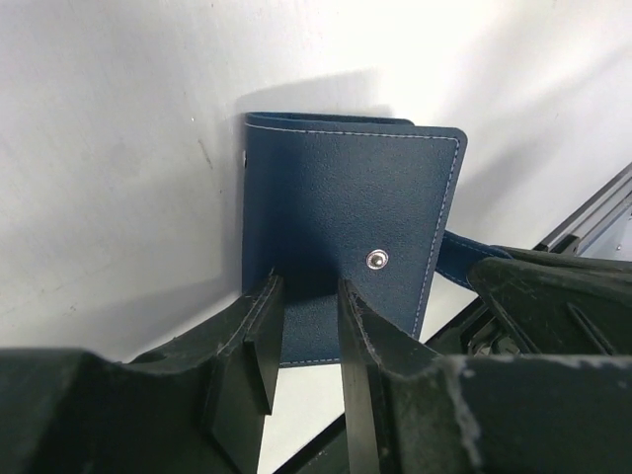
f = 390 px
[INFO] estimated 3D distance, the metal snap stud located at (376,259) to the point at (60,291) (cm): 11.0
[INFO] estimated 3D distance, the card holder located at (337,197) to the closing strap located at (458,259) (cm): 7.1
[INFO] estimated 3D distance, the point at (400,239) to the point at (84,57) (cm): 11.8
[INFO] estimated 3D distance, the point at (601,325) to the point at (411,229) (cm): 7.7
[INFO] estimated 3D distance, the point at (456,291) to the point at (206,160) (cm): 22.3
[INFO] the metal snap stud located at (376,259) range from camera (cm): 15.3
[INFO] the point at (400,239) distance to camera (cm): 15.1
